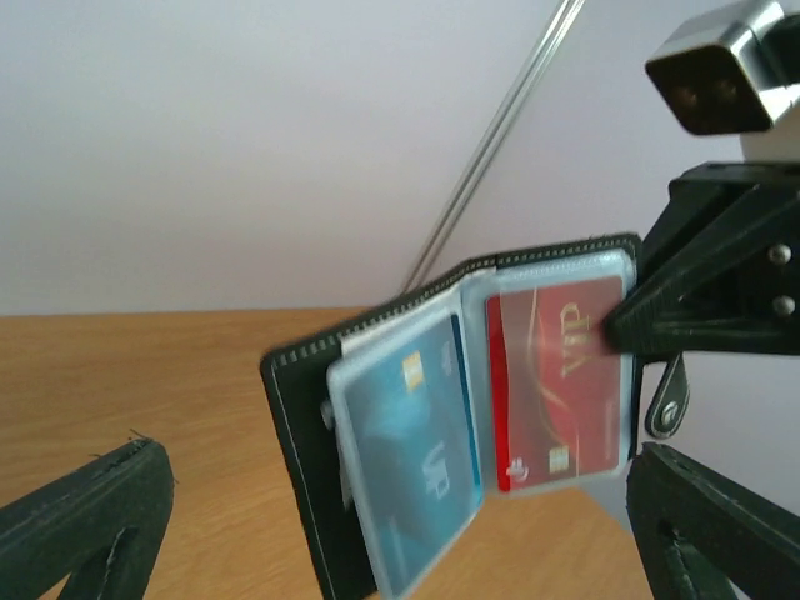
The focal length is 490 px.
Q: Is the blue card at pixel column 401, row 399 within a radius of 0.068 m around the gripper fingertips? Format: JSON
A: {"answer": true}
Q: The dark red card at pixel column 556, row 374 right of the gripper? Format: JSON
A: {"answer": true}
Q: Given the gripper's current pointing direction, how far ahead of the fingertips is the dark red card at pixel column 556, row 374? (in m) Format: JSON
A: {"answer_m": 0.083}
